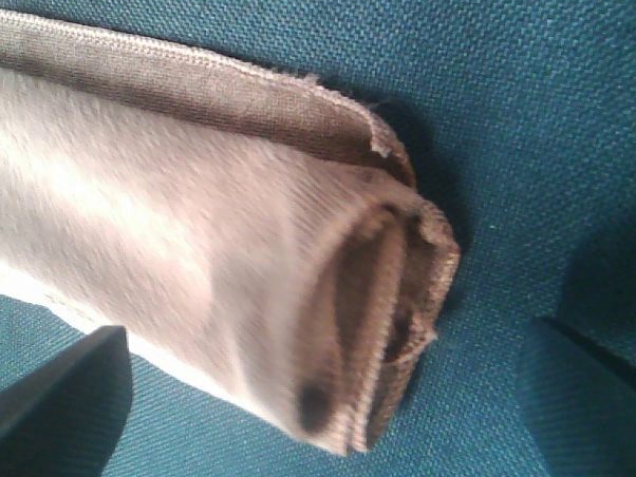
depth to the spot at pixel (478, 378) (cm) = 14.8
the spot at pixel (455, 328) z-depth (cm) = 14.7
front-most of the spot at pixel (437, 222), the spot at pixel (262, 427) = spot at pixel (437, 222)
